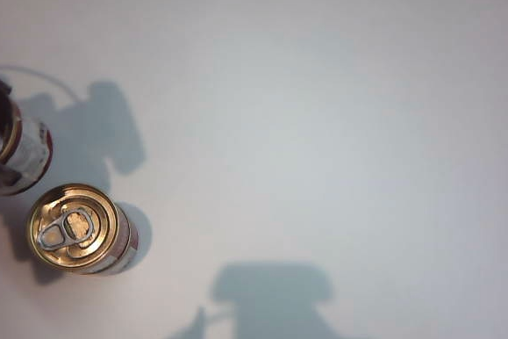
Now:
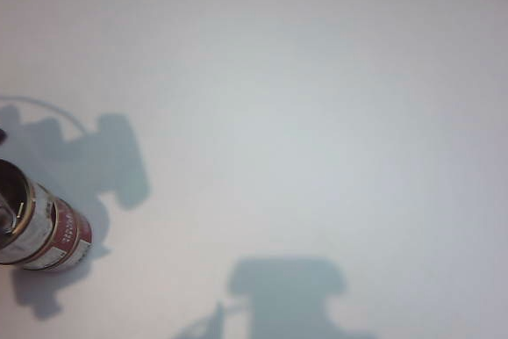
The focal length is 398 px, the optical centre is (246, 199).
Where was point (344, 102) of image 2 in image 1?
[418, 142]
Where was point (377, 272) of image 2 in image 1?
[442, 326]
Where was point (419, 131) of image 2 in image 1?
[494, 180]
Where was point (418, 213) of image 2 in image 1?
[488, 267]
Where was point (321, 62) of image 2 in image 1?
[397, 98]
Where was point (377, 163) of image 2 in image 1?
[449, 210]
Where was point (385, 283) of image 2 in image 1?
[449, 338]
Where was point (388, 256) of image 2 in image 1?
[454, 309]
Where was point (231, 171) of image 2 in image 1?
[297, 202]
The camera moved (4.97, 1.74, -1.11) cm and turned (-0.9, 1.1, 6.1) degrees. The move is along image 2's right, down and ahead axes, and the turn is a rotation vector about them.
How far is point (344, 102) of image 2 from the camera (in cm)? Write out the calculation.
In image 1: (418, 142)
Lens distortion: small
Corrected for the turn = (418, 142) rotated by (0.9, -1.1, -6.1) degrees = (402, 119)
Disparity in x = 402 - 344 = 58 px
Pixels from centre = 402 - 246 = 156 px
Depth = (focal length * move right - pixels from centre * move ahead) / disparity = (398 * 4.97 - 156 * (-1.11)) / 58 = (1978.06 - (-173.16)) / 58 = 2151.22 / 58 = 37.1 cm
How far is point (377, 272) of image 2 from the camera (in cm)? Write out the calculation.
In image 1: (442, 326)
Lens distortion: small
Corrected for the turn = (442, 326) rotated by (0.9, -1.1, -6.1) degrees = (444, 297)
Disparity in x = 444 - 377 = 67 px
Pixels from centre = 444 - 246 = 198 px
Depth = (focal length * move right - pixels from centre * move ahead) / disparity = (398 * 4.97 - 198 * (-1.11)) / 67 = (1978.06 - (-219.78)) / 67 = 2197.84 / 67 = 32.8 cm
